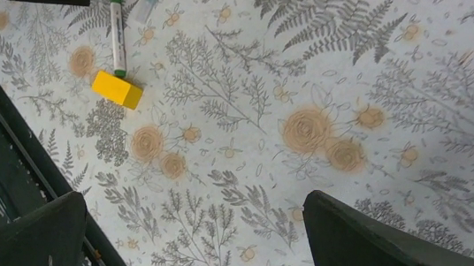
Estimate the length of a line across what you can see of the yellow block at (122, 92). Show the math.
True size ≈ 5.5 cm
Edge pixels: (95, 79), (138, 100)
Size in pixels = √((138 - 95)² + (100 - 79)²) = 48 px
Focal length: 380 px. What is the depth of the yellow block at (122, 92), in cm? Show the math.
Depth = focal length · true size / size in pixels = 380 · 5.5 / 48 = 43.5 cm
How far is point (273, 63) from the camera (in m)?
0.377
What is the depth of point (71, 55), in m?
0.487
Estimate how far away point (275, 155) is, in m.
0.365
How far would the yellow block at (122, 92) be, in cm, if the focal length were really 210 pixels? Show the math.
Depth = focal length · true size / size in pixels = 210 · 5.5 / 48 = 24.1 cm
